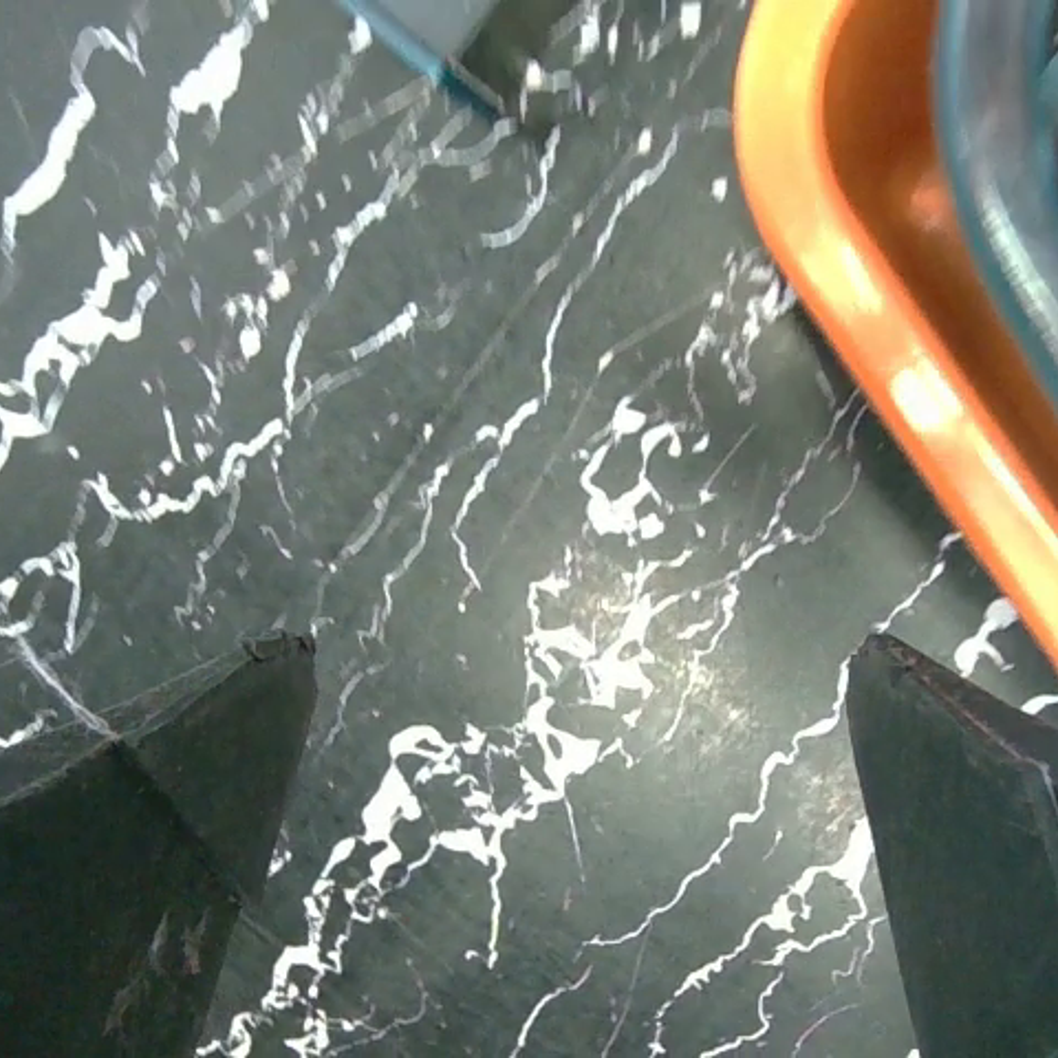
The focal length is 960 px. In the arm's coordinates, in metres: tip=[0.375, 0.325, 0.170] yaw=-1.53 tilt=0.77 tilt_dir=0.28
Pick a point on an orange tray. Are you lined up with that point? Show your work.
Orange tray: pixel (832, 115)
Where the gripper would land if it went straight down: (702, 531)
Gap right in the picture: about 0.038 m
Gap up in the picture: about 0.094 m
Picture right, in the arm's axes = (cos(yaw), sin(yaw)) = (cos(-1.53), sin(-1.53)) = (0.041, -0.999)
Picture up, in the arm's axes = (-sin(yaw), cos(yaw)) = (0.999, 0.041)
Move = gap right * picture right + gap up * picture up = 0.038 * (0.041, -0.999) + 0.094 * (0.999, 0.041) = (0.095, -0.034) m
New position = tip + move = (0.375, 0.325) + (0.095, -0.034) = (0.470, 0.291) m
Length of the move = sqrt(0.095^2 + (-0.034)^2) = 0.101 m
Lined up (within 0.02 m)? 0.101 >= 0.02, so no
